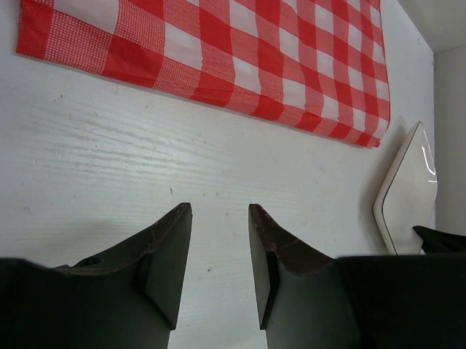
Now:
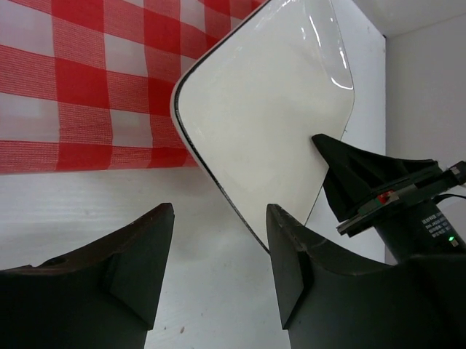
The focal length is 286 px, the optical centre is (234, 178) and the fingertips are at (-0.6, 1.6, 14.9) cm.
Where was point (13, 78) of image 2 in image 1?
[175, 15]
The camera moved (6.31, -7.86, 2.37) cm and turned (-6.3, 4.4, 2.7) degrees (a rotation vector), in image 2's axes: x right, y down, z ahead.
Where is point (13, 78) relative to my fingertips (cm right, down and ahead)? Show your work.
In image 1: (175, 15)
Lens distortion: small
With the camera's turn undone = (175, 15) rotated by (6.3, -4.4, -2.7) degrees = (137, -30)
Shift in x = 137 - 13 = 124 px
Pixels from centre = 137 - 234 = -97 px
Depth = (focal length * move right - pixels from centre * move ahead) / shift = (286 * 6.31 - (-97) * 2.37) / 124 = (1804.66 - (-229.89)) / 124 = 2034.55 / 124 = 16.4 cm
Right of the camera ~ -12.9 cm
Down from the camera ~ -5.9 cm
Offset = (right, down, depth) - fingertips = (-12.9, -5.9, 16.4) - (-0.6, 1.6, 14.9) = (-12.3, -7.5, 1.5) cm
Between the fingers? no
